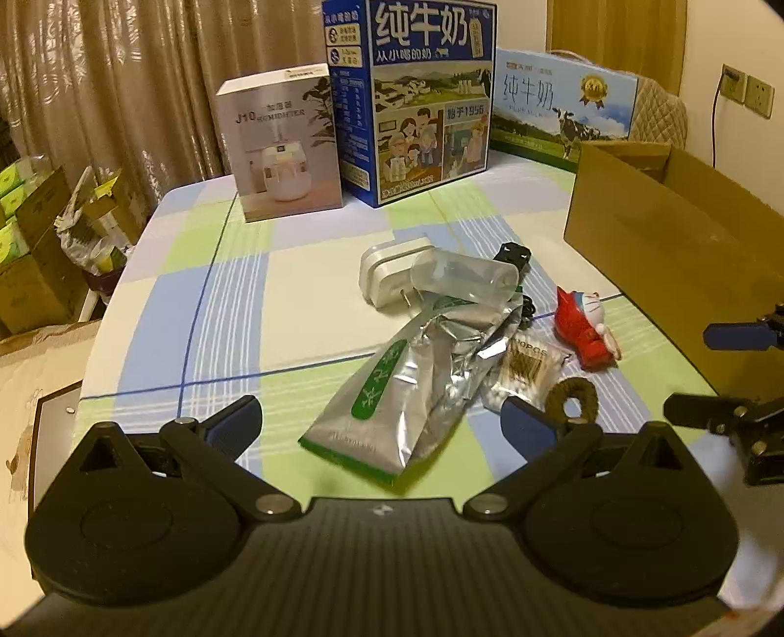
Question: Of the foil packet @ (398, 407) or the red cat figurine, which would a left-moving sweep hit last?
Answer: the foil packet

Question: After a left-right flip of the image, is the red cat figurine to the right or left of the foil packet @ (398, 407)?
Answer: left

